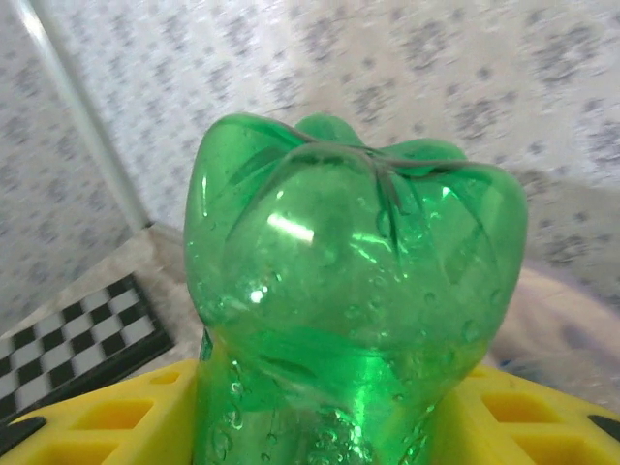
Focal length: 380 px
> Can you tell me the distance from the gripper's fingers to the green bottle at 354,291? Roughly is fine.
0.04 m
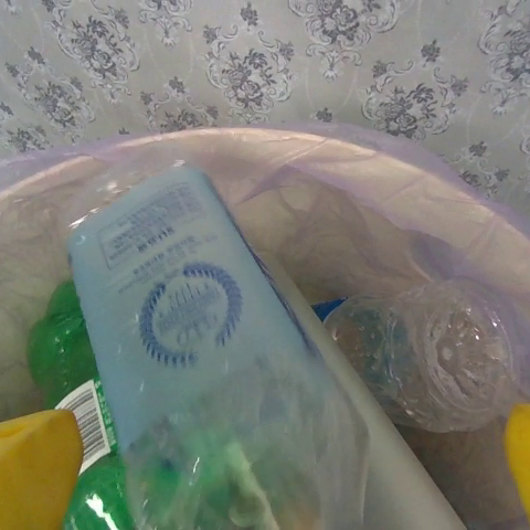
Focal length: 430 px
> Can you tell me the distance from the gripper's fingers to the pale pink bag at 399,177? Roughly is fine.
0.11 m
